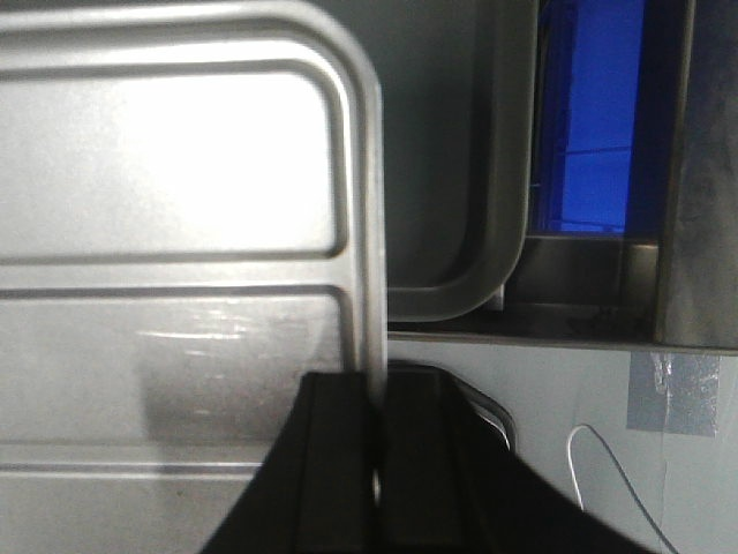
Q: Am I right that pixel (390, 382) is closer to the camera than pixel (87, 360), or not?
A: Yes
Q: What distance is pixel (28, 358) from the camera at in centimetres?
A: Approximately 13.1 cm
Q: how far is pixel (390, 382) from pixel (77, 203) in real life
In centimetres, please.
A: Approximately 7.7 cm
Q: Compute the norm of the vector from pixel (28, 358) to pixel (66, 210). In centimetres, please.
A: Approximately 3.7 cm
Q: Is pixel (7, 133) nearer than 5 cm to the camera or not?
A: No
